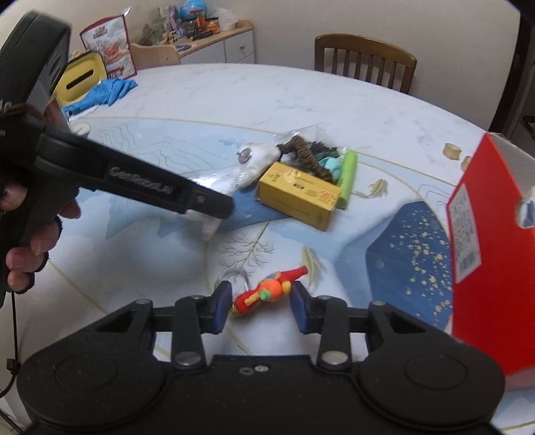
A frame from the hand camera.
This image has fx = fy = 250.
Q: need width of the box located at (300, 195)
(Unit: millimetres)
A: Roughly 41 millimetres.
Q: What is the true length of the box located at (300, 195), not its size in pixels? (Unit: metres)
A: Around 0.070 metres, longest side.
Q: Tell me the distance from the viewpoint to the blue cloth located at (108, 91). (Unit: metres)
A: Estimated at 0.464 metres.
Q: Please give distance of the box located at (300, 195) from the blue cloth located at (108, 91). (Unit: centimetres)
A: 57.9 centimetres
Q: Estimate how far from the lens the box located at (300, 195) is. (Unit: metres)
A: It's roughly 0.210 metres from the lens.
